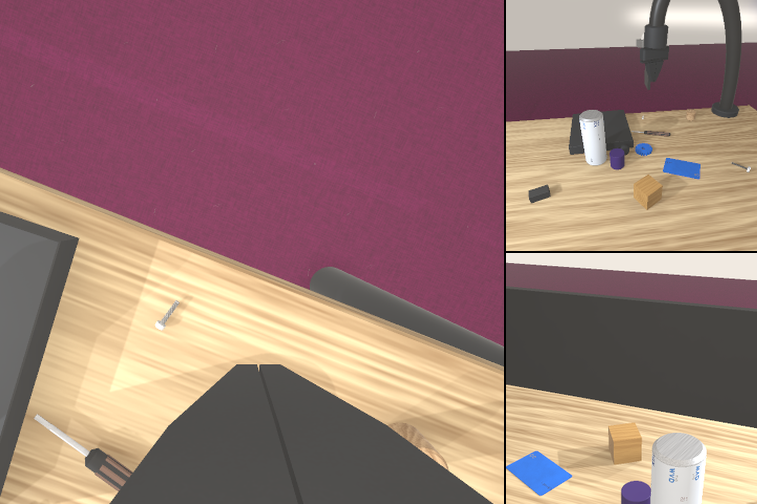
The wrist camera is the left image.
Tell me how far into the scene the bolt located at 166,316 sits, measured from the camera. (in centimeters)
21.5
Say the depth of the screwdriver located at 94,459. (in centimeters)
21.3
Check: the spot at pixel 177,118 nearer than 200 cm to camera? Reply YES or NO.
YES
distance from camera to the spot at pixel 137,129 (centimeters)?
81.8
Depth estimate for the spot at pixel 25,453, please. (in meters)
0.220
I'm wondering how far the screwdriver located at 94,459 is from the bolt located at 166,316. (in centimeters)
9.4
